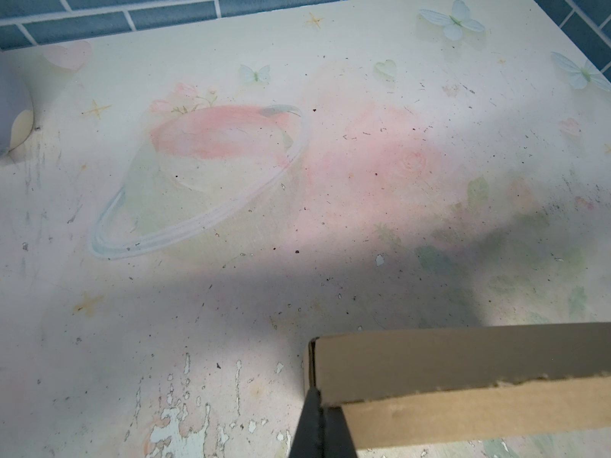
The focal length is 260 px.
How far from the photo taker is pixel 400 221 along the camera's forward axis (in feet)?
1.007

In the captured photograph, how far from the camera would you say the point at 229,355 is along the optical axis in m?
0.240

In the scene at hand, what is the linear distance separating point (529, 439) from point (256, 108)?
46.0 centimetres

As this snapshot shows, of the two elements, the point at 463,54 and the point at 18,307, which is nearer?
the point at 18,307

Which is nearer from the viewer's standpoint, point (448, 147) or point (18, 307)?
point (18, 307)

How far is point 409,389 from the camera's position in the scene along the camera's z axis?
0.093m

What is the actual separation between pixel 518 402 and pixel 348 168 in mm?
273

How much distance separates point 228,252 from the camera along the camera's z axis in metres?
0.278

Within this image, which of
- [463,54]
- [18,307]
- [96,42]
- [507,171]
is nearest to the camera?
[18,307]

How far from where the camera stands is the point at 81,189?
29.5 centimetres

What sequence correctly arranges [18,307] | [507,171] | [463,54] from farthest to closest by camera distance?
[463,54] → [507,171] → [18,307]

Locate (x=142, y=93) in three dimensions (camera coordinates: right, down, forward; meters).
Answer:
(-0.205, -0.159, 0.353)

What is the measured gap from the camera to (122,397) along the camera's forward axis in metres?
0.222

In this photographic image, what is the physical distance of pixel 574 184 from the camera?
352 millimetres

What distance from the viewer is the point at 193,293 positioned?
0.260m

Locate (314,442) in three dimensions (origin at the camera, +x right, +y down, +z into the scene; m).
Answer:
(0.003, 0.054, 0.065)

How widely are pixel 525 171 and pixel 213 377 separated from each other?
1.507 ft

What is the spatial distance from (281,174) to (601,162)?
47.9cm

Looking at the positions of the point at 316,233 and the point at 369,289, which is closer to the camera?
the point at 369,289

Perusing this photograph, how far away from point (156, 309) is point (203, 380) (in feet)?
0.256

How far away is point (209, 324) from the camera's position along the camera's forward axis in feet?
0.818

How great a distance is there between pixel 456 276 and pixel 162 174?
13.93 inches

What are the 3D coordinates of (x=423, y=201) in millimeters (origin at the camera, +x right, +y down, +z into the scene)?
(150, -31, 320)
